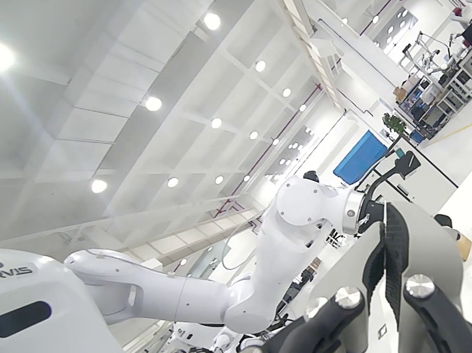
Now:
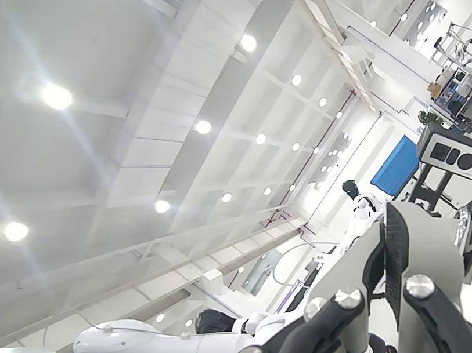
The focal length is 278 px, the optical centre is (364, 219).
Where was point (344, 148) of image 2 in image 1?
[305, 142]
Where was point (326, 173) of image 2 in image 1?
[284, 166]
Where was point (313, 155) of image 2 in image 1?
[272, 146]
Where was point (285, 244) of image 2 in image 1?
[235, 237]
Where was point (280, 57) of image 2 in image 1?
[248, 40]
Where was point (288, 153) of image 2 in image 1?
[245, 141]
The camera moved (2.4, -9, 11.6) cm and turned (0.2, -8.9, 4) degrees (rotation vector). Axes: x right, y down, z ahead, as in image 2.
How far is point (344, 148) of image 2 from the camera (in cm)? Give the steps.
Match in image 1: (305, 142)
Lens distortion: small
With the camera's turn undone = (305, 142) rotated by (-0.2, 8.9, -4) degrees = (344, 147)
Parallax in y = 147 - 148 = -1 px, too small to triangulate
Depth ≈ 650.4 cm
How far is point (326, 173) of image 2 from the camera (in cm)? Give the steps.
Match in image 1: (284, 166)
Lens distortion: small
With the camera's turn undone = (284, 166) rotated by (-0.2, 8.9, -4) degrees = (326, 173)
Parallax in x = 326 - 326 = 0 px, too small to triangulate
Depth ≈ 663.3 cm
